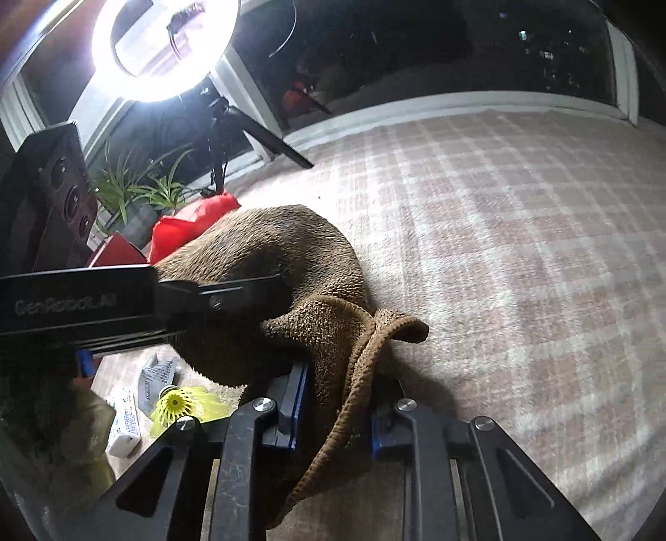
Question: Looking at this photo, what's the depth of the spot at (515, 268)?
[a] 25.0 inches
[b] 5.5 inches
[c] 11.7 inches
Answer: [b] 5.5 inches

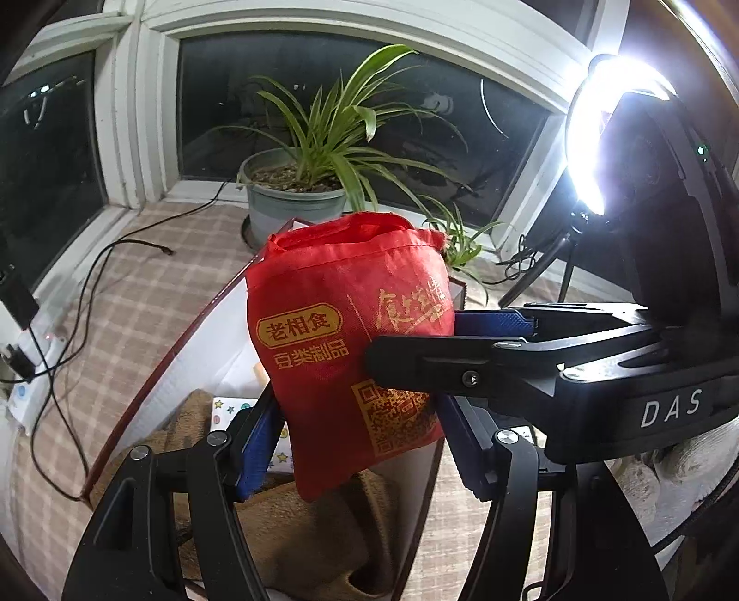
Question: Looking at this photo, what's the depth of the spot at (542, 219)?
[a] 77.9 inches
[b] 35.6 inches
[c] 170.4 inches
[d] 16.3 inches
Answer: [d] 16.3 inches

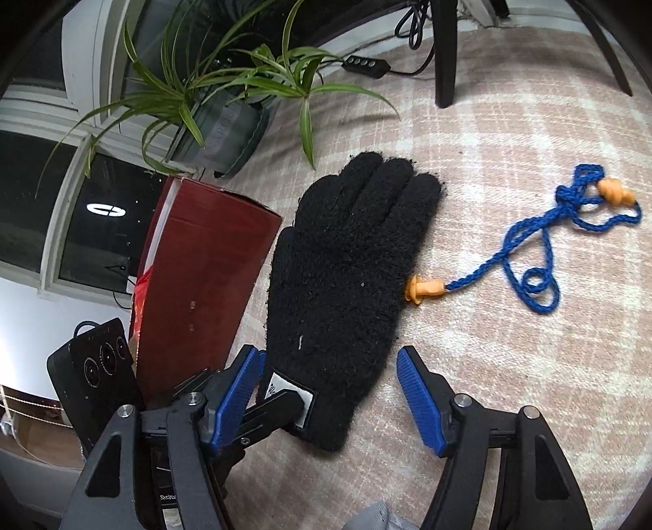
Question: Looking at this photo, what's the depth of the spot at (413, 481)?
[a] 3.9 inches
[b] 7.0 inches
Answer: [a] 3.9 inches

